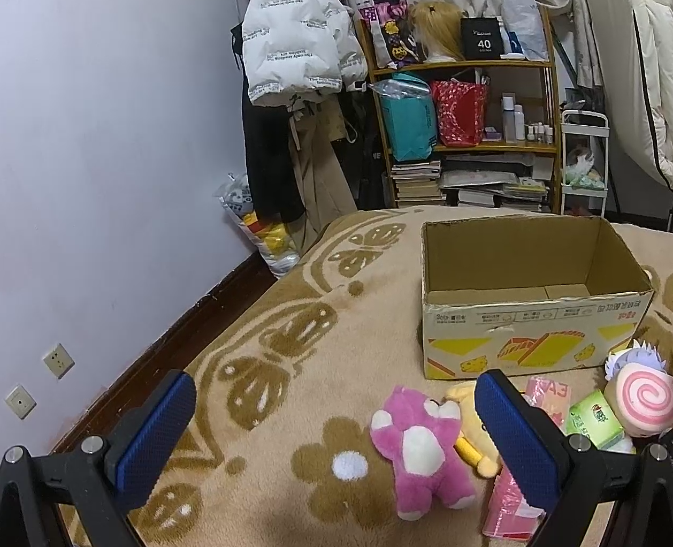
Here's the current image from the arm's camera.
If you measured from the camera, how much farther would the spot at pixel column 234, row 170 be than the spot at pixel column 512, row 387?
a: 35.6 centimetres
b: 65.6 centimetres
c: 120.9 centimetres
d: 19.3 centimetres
c
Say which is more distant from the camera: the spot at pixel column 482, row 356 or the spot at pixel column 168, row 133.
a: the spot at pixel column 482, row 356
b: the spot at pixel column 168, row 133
b
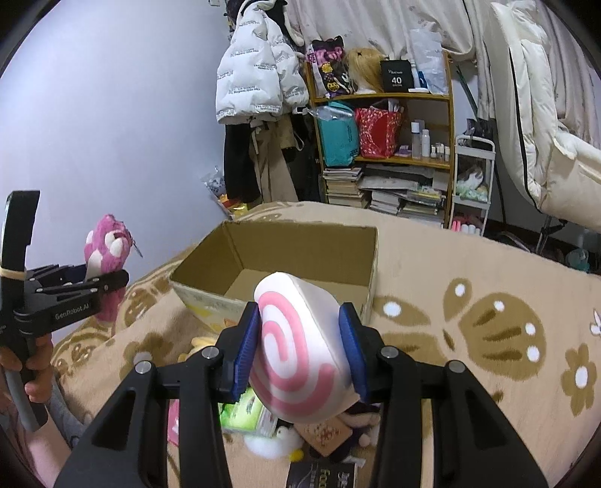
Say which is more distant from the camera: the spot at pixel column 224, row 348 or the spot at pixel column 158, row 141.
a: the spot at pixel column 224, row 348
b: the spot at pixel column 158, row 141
b
